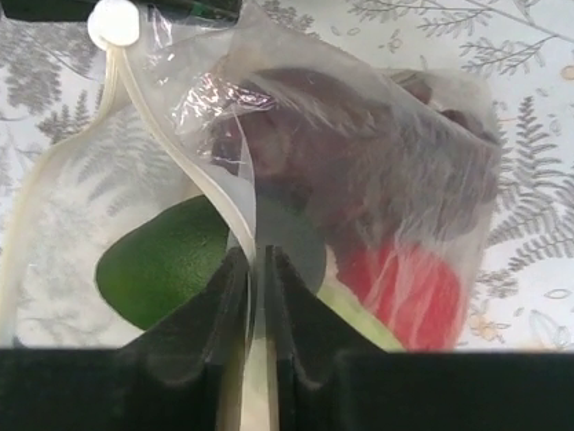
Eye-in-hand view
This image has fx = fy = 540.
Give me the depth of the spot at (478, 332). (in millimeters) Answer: 341 millimeters
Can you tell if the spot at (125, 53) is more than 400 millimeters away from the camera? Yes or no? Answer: no
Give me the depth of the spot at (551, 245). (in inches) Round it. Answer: 13 inches
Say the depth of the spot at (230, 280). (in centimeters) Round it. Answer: 12 centimeters
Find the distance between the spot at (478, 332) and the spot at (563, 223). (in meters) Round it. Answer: 0.08 meters
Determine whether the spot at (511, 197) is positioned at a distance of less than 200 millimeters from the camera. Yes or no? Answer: no
